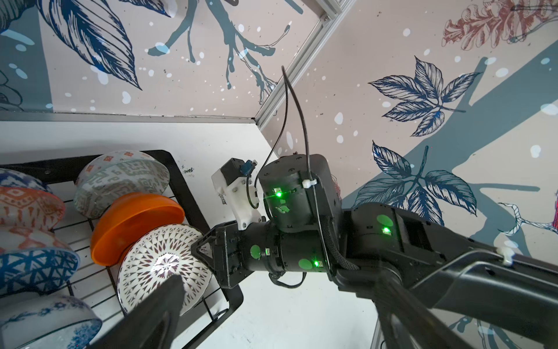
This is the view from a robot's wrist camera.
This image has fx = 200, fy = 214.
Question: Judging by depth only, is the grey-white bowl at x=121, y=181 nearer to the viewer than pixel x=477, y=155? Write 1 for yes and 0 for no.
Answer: 1

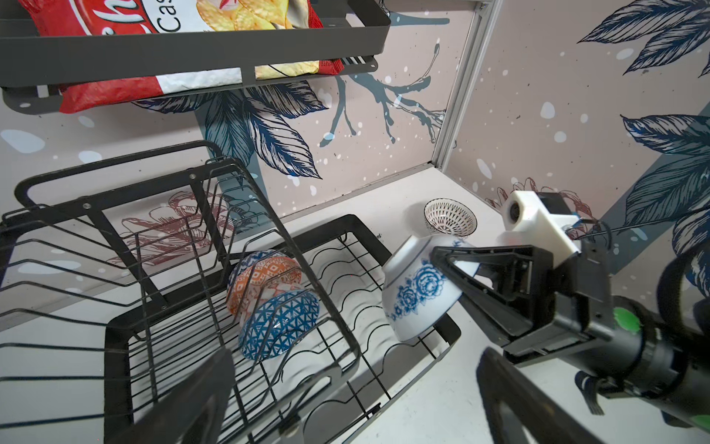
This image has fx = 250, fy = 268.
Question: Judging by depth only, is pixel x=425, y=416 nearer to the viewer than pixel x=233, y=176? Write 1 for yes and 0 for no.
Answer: 1

